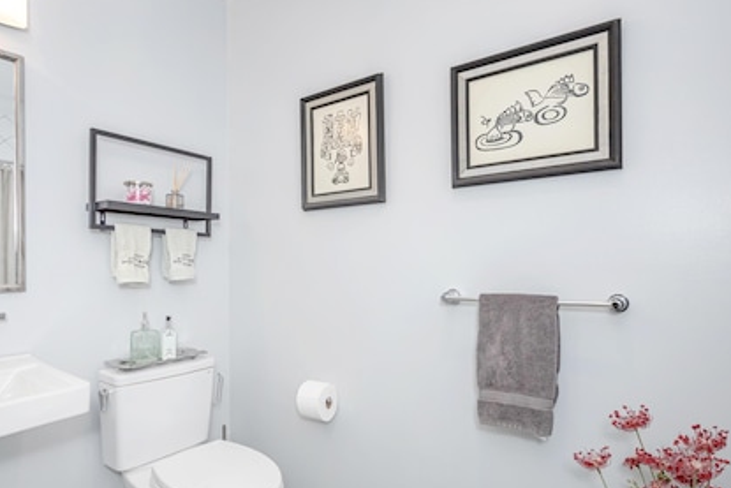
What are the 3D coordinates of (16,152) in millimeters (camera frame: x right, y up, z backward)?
(-1213, 316, -1497)

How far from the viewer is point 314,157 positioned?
1.96 meters

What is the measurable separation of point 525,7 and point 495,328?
1.03 meters

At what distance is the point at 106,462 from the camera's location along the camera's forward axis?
1623 mm

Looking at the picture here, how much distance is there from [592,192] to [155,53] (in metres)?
1.83

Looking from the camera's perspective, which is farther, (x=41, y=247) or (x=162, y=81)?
(x=162, y=81)

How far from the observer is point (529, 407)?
1404mm

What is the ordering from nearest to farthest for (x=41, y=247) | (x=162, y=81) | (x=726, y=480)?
(x=726, y=480) → (x=41, y=247) → (x=162, y=81)

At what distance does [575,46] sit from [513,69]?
0.18 metres

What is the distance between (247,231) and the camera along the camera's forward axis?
7.18 feet

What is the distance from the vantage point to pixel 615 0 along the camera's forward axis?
54.2 inches

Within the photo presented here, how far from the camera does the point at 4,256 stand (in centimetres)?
146

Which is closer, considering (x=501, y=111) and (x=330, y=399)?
(x=501, y=111)

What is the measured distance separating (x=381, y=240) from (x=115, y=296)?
43.5 inches

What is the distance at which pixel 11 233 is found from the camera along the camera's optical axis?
1.48 meters

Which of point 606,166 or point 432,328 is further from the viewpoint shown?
point 432,328

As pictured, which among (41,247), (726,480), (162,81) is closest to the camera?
(726,480)

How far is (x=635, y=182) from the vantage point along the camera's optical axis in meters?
1.34

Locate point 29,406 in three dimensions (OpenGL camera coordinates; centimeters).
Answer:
(-91, -44, -116)

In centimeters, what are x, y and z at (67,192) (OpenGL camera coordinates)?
(-113, 19, -165)

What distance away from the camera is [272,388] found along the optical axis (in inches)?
81.9

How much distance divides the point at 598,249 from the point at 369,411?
1020 mm

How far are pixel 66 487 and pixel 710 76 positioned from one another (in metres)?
2.43
